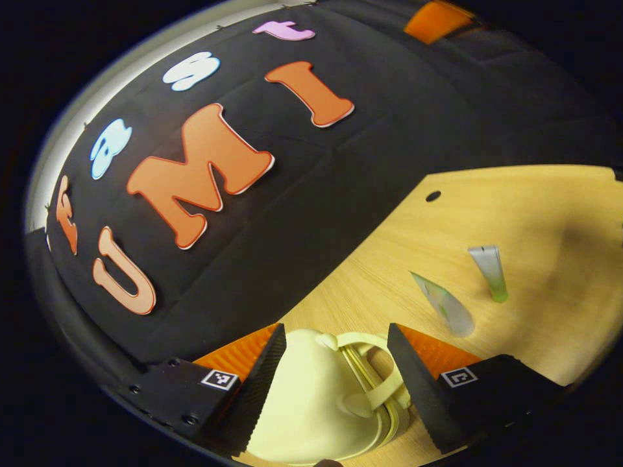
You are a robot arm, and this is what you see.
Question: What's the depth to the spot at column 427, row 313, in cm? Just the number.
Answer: 29.2

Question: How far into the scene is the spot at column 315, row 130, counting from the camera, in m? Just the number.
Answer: 0.525

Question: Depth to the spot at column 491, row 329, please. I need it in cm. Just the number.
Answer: 17.3

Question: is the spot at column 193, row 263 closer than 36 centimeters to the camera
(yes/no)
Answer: no

